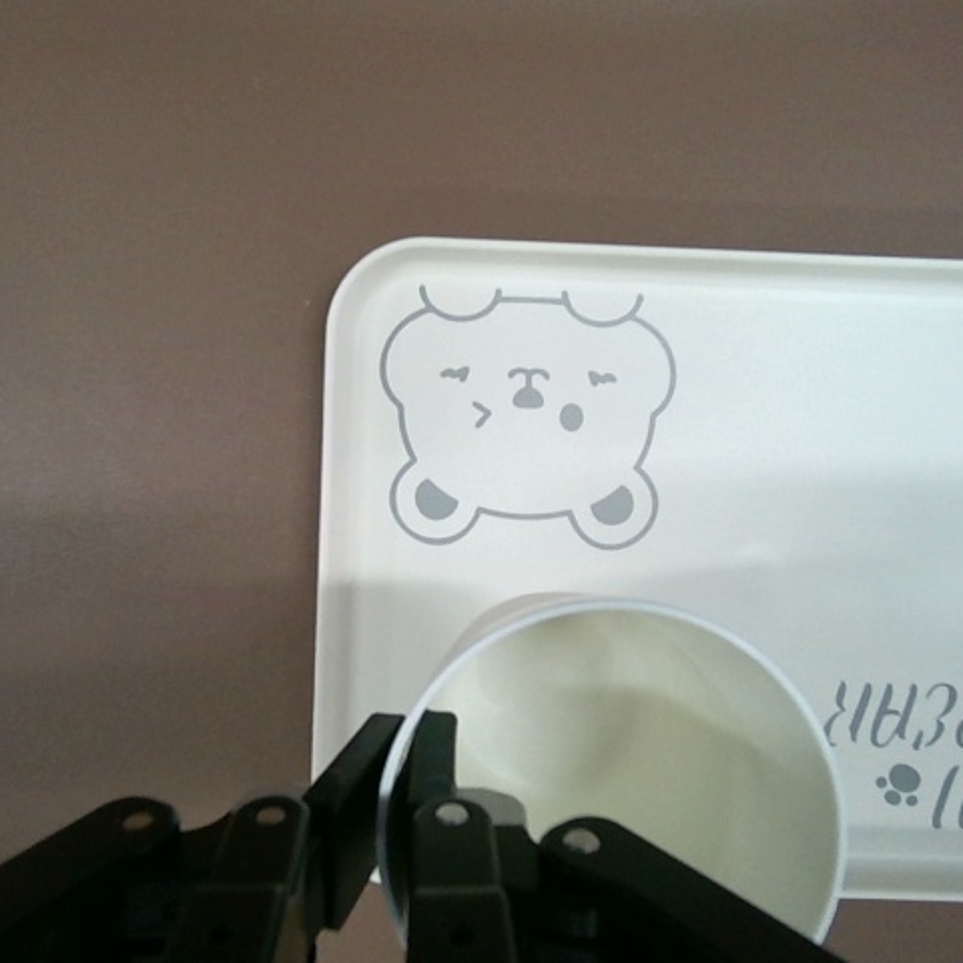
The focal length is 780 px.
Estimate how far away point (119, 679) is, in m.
0.276
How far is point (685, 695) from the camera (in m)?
0.197
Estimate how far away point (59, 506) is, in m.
0.276
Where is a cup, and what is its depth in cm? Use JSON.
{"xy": [628, 711], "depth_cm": 20.8}
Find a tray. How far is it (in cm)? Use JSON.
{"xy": [815, 452], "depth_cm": 27.5}
